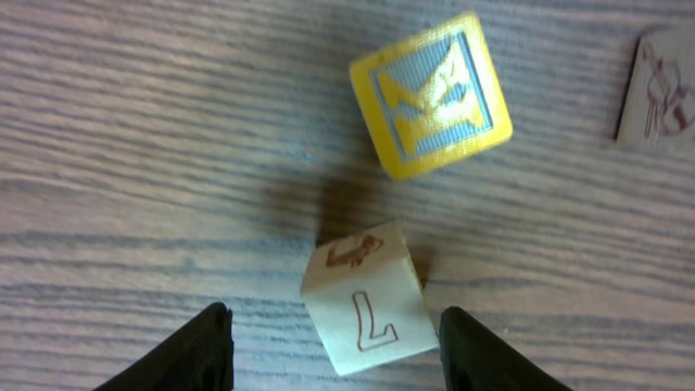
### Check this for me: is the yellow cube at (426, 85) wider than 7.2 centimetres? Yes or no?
no

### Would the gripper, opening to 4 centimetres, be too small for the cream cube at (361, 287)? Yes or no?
no

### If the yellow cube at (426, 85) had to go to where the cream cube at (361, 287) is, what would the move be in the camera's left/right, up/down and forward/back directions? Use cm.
left 1.4 centimetres; down 4.8 centimetres; forward 1.3 centimetres

